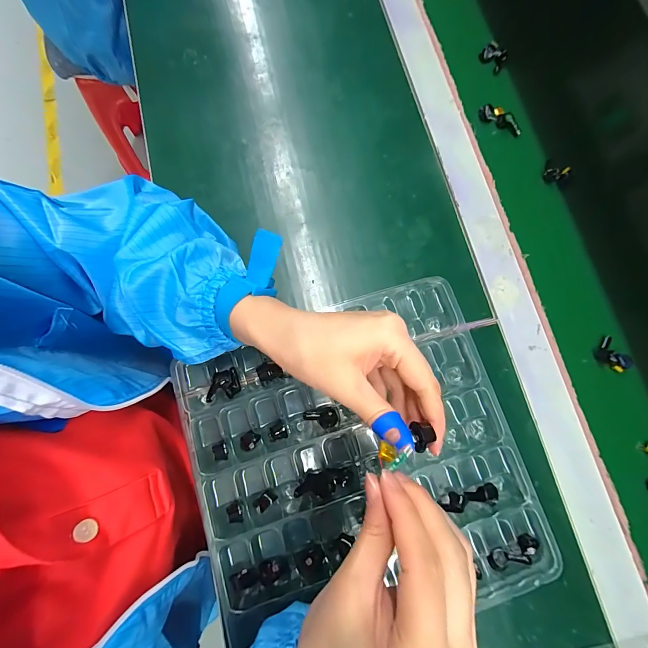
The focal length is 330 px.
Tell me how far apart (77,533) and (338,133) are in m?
0.397

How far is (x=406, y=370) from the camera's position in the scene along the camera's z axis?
0.629 feet

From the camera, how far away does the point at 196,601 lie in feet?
1.116

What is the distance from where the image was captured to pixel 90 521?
0.614 ft

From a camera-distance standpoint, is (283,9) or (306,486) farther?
(283,9)

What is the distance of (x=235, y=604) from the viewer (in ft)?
0.782

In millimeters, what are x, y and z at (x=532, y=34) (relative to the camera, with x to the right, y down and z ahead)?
(346, -481, 543)

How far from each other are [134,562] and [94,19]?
0.801 metres

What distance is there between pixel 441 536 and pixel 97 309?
11.25 inches

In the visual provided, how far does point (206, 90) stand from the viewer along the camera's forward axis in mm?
363

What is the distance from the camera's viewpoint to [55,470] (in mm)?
179

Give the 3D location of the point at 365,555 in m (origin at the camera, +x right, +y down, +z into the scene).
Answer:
(0.020, 0.112, 0.159)

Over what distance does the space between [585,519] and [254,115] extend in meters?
0.501

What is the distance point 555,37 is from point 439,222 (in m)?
0.508

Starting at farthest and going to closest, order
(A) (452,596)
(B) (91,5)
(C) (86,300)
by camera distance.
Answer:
(B) (91,5)
(C) (86,300)
(A) (452,596)

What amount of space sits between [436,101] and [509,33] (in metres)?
0.345

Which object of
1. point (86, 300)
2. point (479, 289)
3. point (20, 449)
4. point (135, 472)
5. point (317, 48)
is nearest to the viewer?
point (20, 449)

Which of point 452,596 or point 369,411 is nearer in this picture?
point 452,596

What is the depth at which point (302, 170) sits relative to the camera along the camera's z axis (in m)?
0.345

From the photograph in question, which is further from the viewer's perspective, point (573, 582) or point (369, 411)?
point (573, 582)

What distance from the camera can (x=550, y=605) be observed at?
10.46 inches

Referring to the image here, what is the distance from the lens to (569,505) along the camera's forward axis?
0.285m

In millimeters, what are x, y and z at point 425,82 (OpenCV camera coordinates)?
(113, -269, 365)
